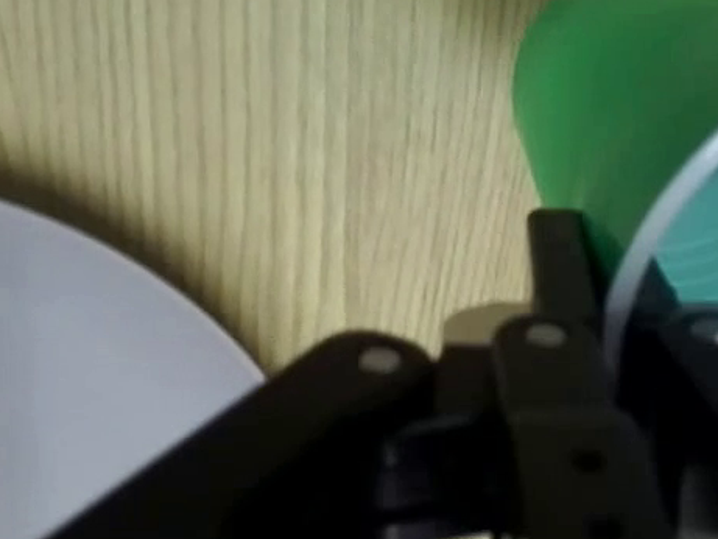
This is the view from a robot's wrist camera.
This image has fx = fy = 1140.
Q: distance from camera to the spot at pixel <271, 80>?
A: 28.4 centimeters.
Q: Distance of the spot at pixel <363, 203> from the lens?
A: 30.6 centimeters.
Q: Find the depth of the spot at pixel <126, 514>.
A: 9.9 centimeters.
Q: Does the gap between the lens and the spot at pixel <128, 206> exceed 13 centimeters?
A: Yes.
Q: I need the actual distance from the spot at pixel <408, 178> to the spot at pixel <223, 477>, not the on-screen one.
A: 20.6 centimeters.
